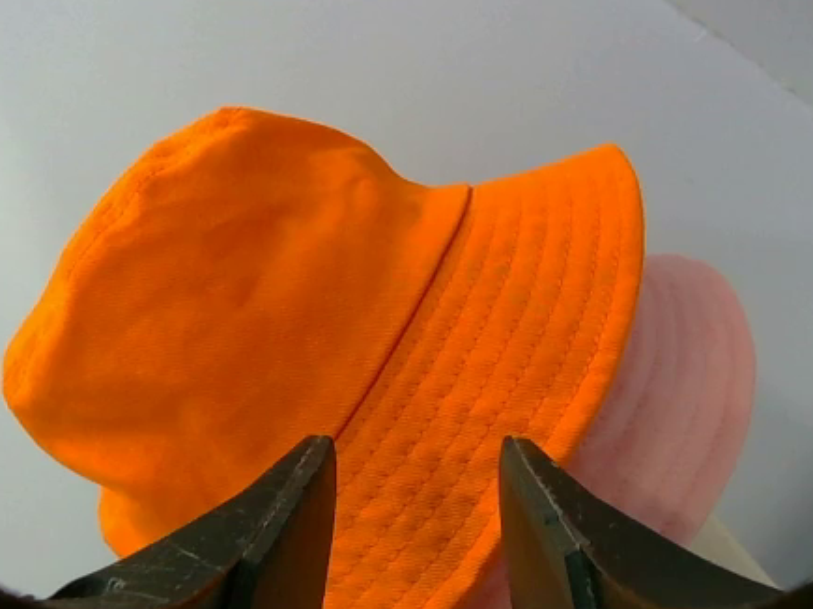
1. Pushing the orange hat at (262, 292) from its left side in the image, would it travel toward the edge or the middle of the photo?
The middle.
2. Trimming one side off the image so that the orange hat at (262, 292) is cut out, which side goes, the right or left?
Left.
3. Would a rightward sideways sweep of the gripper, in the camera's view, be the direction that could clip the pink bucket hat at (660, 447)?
Yes.
